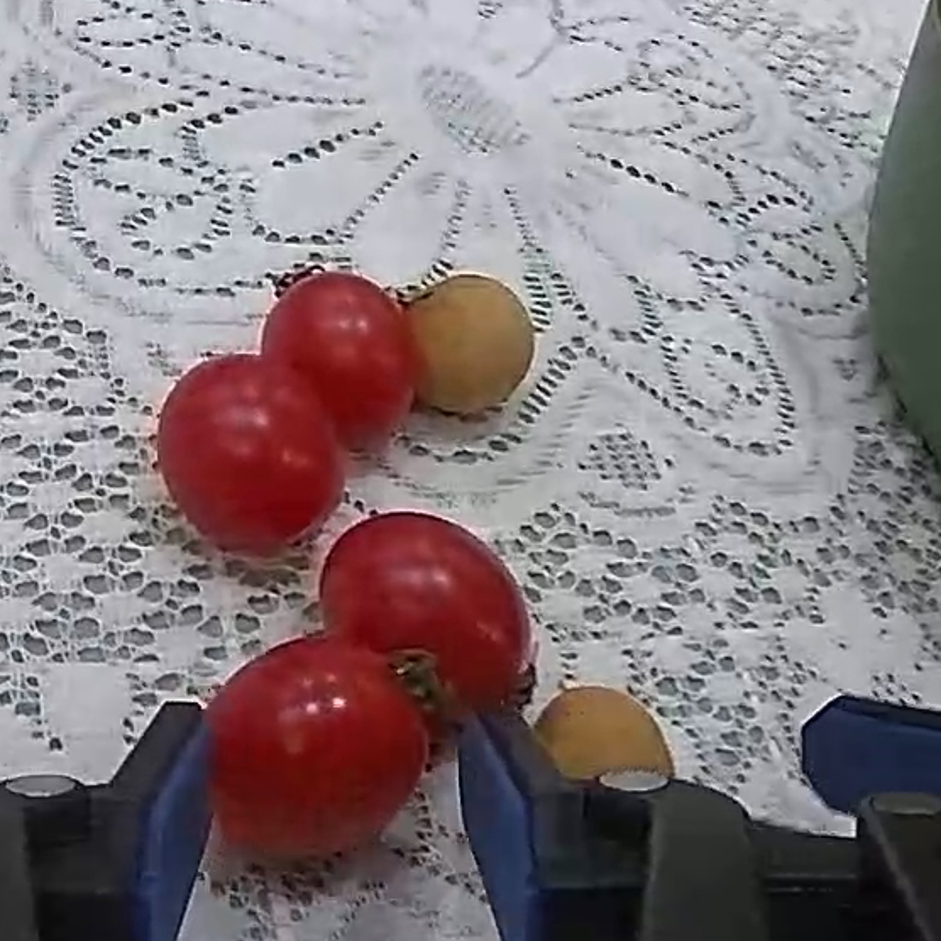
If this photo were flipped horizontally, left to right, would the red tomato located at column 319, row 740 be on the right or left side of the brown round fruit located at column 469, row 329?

right

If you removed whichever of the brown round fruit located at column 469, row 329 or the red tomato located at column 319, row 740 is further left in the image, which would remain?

the brown round fruit

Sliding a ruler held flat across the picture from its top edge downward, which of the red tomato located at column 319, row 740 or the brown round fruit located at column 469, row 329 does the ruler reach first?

the brown round fruit

